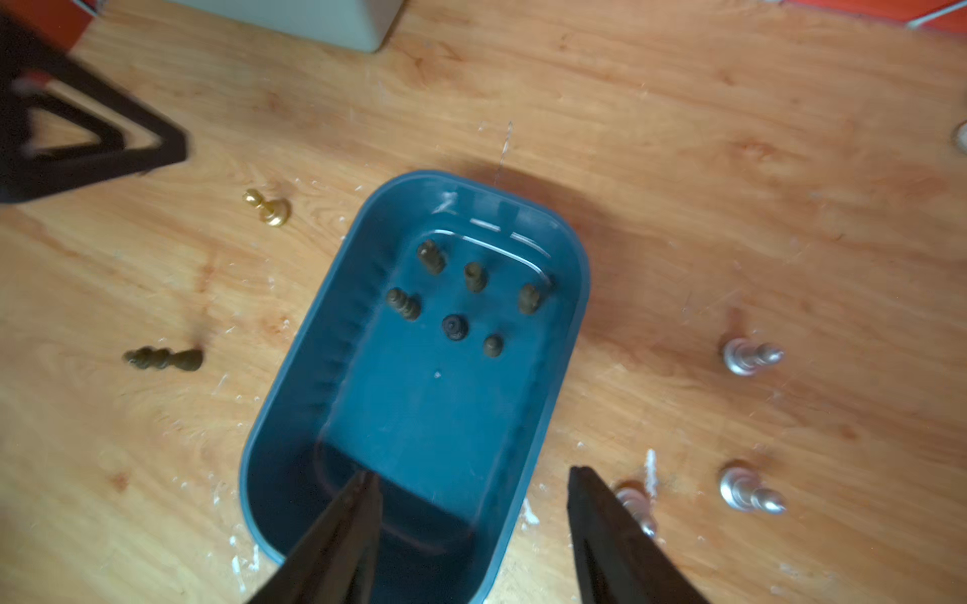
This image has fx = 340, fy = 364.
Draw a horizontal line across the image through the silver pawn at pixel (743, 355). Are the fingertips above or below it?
below

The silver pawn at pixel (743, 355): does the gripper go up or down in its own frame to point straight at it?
down

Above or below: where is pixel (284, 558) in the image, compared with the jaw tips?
below

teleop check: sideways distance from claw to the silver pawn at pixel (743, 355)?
7.5 inches to the right

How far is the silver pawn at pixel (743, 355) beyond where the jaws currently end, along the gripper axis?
around 5.3 inches

